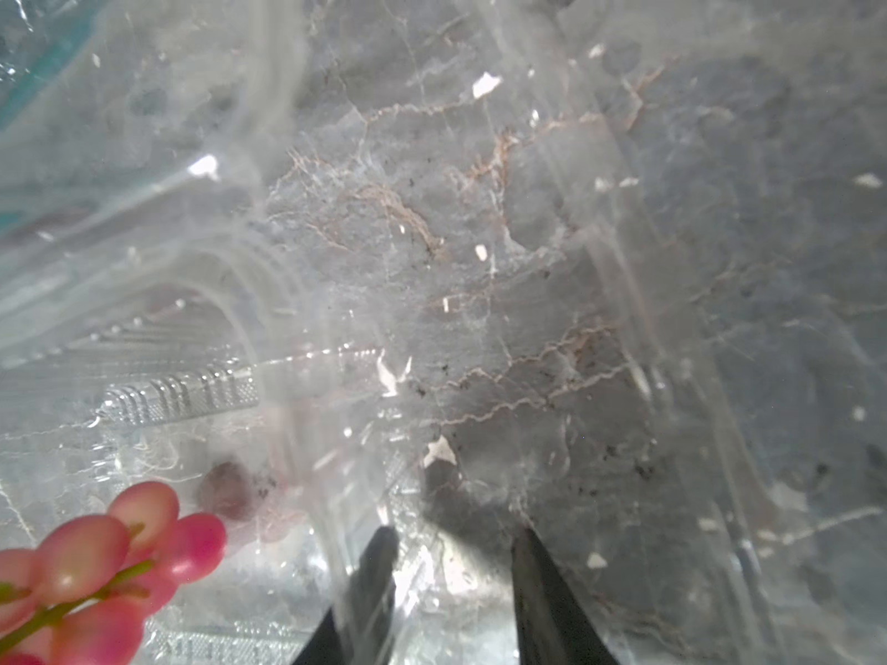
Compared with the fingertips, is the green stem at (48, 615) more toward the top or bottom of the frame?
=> bottom
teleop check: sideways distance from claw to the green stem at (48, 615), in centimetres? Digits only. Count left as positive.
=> 11.3
